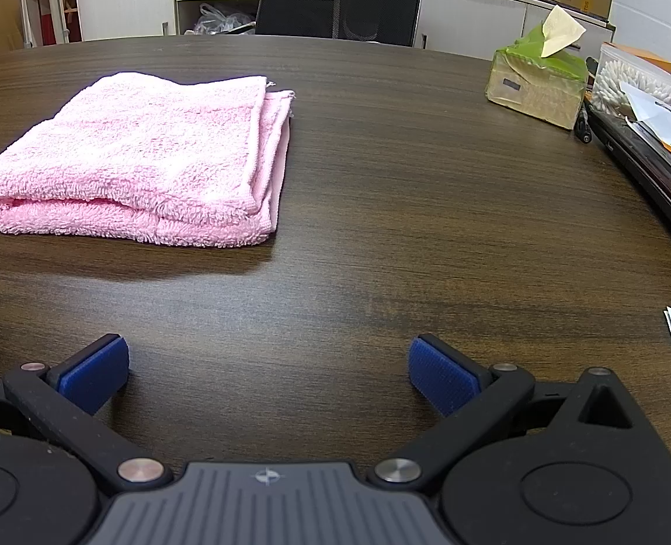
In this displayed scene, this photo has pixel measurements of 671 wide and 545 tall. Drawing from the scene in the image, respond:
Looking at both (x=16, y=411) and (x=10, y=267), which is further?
(x=10, y=267)

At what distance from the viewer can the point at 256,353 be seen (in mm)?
159

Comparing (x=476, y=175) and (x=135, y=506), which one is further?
(x=476, y=175)

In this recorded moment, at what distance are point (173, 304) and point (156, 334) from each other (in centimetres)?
1.6

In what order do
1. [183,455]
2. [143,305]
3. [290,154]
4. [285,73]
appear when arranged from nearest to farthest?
[183,455] → [143,305] → [290,154] → [285,73]

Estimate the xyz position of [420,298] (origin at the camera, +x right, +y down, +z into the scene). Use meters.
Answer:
(0.037, 0.012, 0.188)

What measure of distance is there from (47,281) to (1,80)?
43.0 centimetres

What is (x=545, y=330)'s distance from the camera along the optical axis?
0.180 meters

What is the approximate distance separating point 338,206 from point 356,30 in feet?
3.146

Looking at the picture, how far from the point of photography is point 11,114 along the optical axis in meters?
0.302

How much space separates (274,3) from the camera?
3.316ft

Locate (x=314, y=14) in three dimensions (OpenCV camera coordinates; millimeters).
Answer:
(-36, -680, 1010)

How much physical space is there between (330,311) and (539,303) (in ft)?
0.331

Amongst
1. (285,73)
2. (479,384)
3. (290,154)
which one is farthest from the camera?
(285,73)

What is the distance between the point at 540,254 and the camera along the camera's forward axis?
0.220 metres

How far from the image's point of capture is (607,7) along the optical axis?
4.108 ft

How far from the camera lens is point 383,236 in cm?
21.7

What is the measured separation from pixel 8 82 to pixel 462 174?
0.508 metres

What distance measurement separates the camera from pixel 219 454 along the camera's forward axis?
128 mm

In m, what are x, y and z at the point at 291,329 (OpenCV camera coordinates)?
(-0.017, 0.022, 0.168)

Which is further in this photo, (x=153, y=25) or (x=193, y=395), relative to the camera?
(x=153, y=25)

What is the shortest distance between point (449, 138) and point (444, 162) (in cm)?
4.4

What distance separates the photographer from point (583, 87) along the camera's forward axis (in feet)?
1.103
